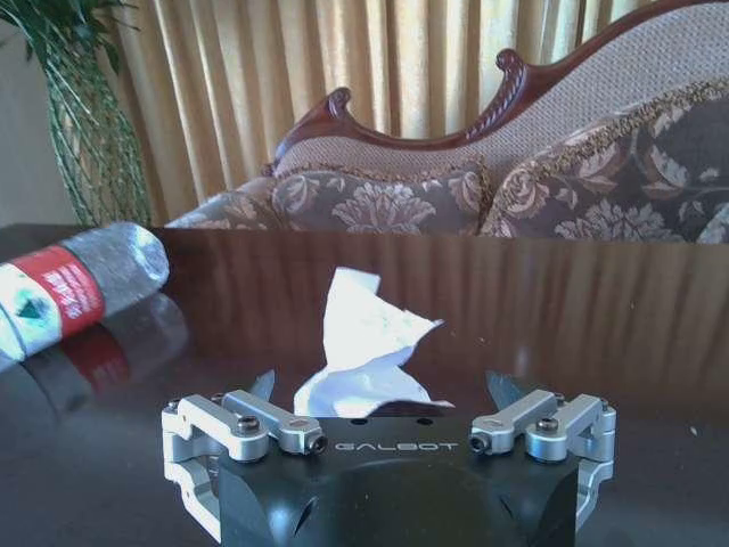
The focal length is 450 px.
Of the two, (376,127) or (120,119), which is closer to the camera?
(120,119)

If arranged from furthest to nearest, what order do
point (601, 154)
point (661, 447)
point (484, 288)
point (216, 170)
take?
1. point (216, 170)
2. point (601, 154)
3. point (484, 288)
4. point (661, 447)

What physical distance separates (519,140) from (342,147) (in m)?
0.60

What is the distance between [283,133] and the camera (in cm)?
226.4

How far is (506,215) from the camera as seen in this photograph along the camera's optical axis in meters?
1.26

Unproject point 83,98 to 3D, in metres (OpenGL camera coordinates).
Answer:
(-1.042, 0.673, -1.669)

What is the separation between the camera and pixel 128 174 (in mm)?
1847

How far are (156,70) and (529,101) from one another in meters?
1.87

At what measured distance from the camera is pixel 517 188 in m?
1.25

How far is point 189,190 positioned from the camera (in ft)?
8.27

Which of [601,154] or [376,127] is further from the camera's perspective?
[376,127]

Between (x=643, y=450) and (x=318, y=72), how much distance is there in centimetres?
219.0

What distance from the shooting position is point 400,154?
60.72 inches

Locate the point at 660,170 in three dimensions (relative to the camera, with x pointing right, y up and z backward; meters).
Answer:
(0.763, 0.270, -1.122)

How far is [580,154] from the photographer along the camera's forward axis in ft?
3.92

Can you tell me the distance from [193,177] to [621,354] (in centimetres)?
254.3

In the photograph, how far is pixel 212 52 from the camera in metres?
2.15

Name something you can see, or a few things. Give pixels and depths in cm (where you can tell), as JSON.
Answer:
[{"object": "paper", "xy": [362, 342]}, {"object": "bottle", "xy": [74, 290], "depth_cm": 30.0}]
